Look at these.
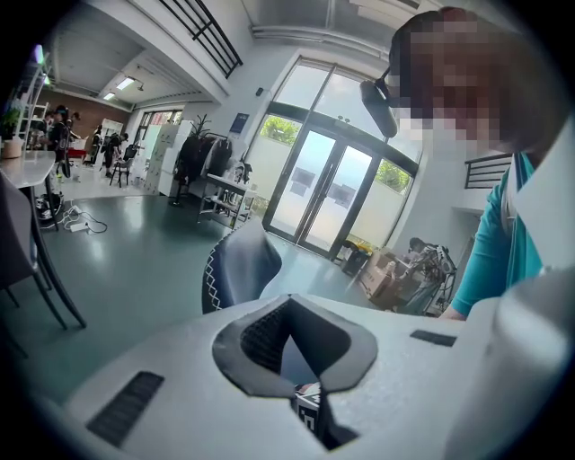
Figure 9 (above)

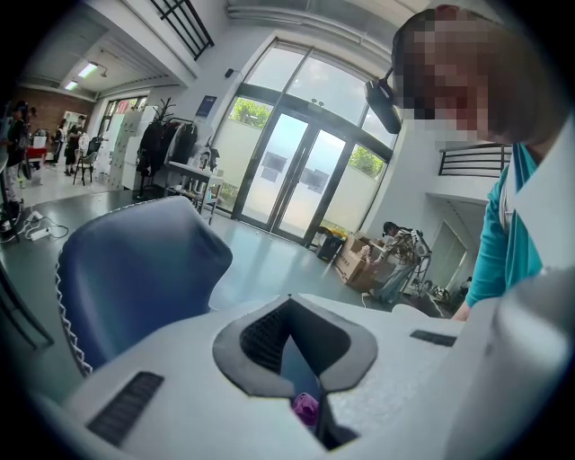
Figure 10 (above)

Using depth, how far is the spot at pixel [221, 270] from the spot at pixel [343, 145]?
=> That's roughly 3.05 m.
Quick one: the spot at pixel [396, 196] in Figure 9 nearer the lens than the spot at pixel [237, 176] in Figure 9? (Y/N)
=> N
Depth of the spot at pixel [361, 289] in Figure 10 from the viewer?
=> Close to 2.08 m.
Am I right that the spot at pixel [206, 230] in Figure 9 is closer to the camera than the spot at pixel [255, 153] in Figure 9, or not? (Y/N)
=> Y
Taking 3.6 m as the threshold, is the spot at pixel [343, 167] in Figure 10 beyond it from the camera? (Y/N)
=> N
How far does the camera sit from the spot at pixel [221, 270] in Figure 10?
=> About 0.39 m from the camera.
